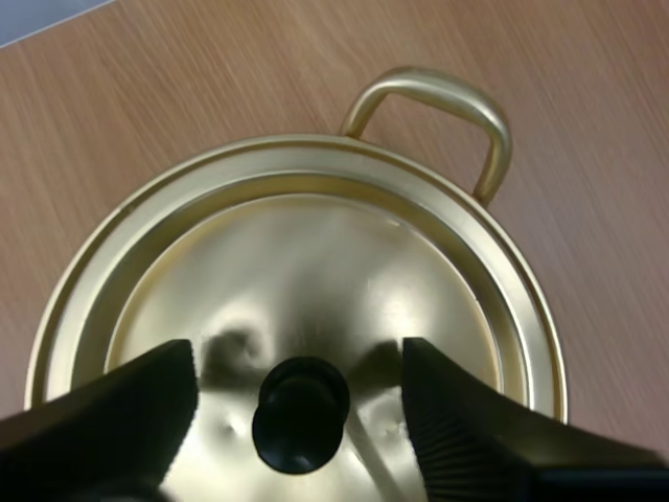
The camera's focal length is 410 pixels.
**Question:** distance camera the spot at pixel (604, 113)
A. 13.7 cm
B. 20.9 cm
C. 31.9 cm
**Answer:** B

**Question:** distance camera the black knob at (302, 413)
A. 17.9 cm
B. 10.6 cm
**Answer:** B

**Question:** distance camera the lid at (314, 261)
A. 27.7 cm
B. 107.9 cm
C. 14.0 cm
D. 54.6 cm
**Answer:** C

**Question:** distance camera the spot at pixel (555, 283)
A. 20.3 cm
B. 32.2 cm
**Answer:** A

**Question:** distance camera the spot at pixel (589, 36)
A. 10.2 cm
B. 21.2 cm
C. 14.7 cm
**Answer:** B

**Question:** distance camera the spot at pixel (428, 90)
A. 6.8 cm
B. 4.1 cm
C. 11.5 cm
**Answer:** C

